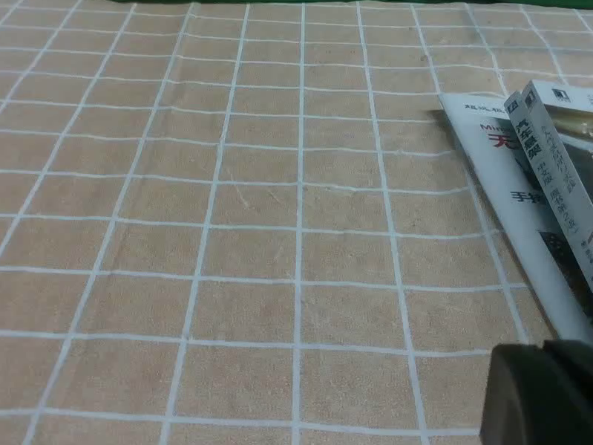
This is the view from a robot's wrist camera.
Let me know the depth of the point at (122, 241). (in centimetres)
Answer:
approx. 37.0 centimetres
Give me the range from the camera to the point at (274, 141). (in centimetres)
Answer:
approx. 45.7 centimetres
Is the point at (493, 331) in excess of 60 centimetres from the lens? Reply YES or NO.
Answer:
NO
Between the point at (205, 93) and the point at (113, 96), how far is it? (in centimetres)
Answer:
approx. 6.8 centimetres
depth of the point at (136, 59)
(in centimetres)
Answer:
approx. 54.9 centimetres
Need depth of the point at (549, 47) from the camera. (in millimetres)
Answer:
approx. 582 millimetres
